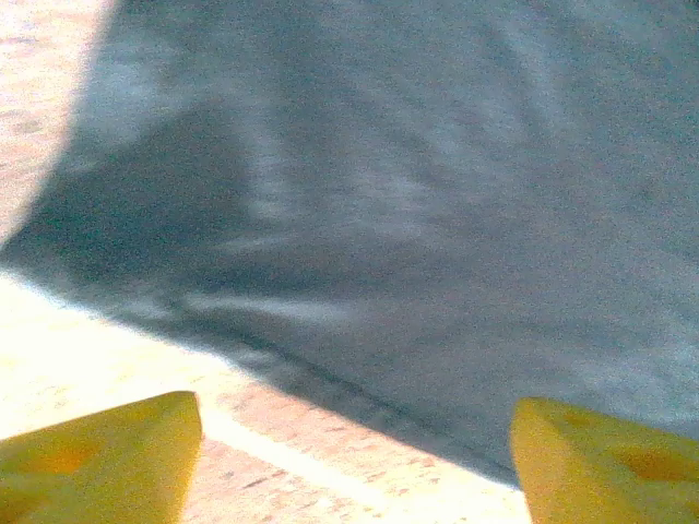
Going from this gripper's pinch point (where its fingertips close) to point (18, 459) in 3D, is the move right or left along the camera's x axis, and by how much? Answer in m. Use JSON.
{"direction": "left", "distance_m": 0.052}

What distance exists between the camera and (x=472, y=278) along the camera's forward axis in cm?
16.7

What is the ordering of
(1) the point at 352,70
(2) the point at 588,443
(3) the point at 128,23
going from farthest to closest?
(1) the point at 352,70 → (3) the point at 128,23 → (2) the point at 588,443

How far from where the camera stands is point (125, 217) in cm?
12.9

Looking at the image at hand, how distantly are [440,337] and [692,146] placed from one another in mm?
148

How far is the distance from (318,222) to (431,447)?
4.02 inches

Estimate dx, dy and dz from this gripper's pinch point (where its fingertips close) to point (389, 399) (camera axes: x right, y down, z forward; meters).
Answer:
(0.014, 0.019, 0.070)

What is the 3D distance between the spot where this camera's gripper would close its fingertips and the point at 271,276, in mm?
65

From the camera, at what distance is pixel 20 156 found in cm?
12.0

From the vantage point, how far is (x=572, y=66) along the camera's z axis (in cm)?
16.7

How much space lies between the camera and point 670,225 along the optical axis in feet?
0.634

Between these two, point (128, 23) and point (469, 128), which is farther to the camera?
point (469, 128)

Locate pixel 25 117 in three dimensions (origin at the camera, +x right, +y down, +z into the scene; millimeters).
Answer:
(-91, -41, 119)

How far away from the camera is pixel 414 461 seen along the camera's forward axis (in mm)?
170

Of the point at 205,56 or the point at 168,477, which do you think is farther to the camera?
the point at 205,56

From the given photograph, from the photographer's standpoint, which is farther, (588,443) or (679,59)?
(679,59)

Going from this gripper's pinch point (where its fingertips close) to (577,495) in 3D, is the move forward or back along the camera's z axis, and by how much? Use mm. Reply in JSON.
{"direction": "back", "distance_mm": 24}

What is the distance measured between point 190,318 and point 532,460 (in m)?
0.106

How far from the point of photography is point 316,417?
0.511 feet

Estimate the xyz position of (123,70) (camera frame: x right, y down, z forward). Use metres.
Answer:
(-0.066, -0.056, 0.124)

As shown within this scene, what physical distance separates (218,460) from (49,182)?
10.4 cm

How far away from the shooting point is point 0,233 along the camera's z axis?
0.396 ft

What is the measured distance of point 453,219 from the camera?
161 mm

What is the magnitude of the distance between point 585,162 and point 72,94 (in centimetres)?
18.6

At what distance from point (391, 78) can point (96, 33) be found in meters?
0.091

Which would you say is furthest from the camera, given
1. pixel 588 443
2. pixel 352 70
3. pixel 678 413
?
pixel 678 413

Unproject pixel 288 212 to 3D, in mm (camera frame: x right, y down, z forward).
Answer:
(-20, -17, 144)
